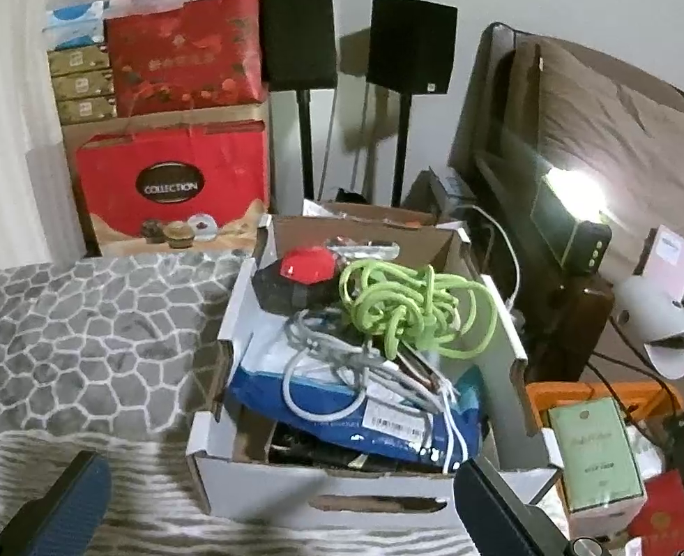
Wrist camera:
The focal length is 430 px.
1. What's farther from the viewpoint: the spot at pixel [489, 441] or the barcode label @ [398, 427]?
Probably the spot at pixel [489, 441].
2. Quick one: depth of the pale green carton @ [596, 448] (m)?
Roughly 0.335 meters from the viewpoint.
3. Checking: how far is the white cardboard box @ [349, 483] from my camera right now (m)?
0.176 meters, roughly.
4. Is the distance from the camera to the spot at pixel [54, 117] greater than the distance to the spot at pixel [386, 55]?
nope
